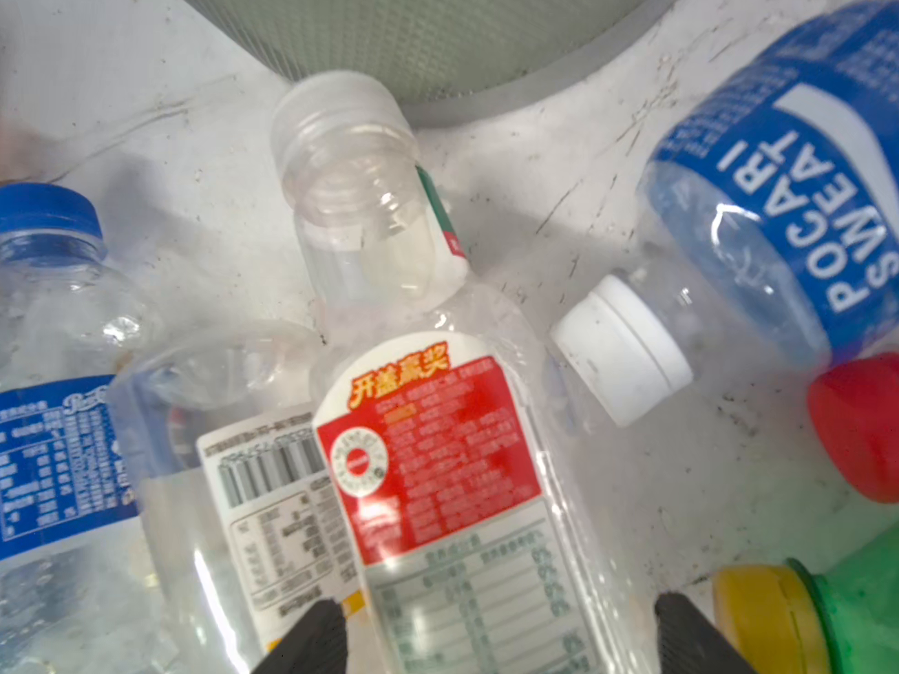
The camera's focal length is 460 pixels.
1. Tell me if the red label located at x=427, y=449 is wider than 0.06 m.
nope
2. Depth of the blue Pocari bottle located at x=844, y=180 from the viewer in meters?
around 0.082 m
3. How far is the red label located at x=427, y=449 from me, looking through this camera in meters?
around 0.092 m
